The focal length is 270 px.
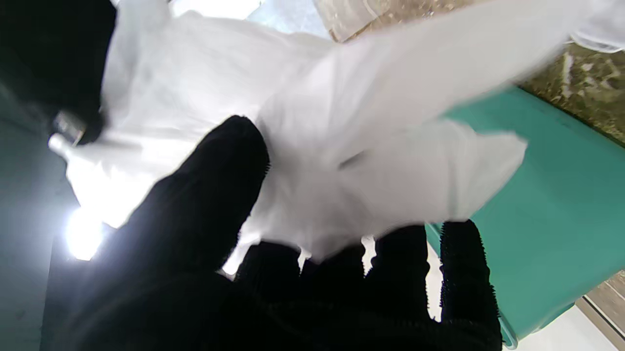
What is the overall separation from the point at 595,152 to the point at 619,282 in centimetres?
21.1

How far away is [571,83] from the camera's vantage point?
20.1 cm

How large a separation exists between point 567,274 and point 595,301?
300 mm

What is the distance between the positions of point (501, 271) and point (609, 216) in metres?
0.08

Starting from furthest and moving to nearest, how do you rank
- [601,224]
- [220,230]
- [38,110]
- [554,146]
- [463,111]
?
[463,111] > [554,146] > [601,224] > [38,110] > [220,230]

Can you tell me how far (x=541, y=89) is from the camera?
230mm

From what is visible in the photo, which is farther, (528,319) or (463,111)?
(463,111)

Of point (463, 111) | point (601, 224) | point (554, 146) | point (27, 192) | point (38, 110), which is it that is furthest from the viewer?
point (27, 192)

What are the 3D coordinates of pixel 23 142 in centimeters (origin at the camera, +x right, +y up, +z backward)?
(-241.2, 30.7, -215.4)

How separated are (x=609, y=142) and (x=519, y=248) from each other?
108 mm

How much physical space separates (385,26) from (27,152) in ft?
9.93

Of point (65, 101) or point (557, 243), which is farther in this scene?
point (557, 243)

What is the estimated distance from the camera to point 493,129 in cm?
23.3

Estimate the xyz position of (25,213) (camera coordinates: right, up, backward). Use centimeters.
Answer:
(-222.4, -26.0, -200.1)

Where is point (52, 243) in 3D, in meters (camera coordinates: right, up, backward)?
(-2.079, -0.506, -2.072)

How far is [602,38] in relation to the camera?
0.505 feet

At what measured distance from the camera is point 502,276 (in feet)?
0.58

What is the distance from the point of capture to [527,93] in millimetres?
239

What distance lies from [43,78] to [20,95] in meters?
0.01

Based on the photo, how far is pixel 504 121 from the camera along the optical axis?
233 millimetres

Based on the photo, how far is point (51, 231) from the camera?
209.0cm

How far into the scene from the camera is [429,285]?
551mm
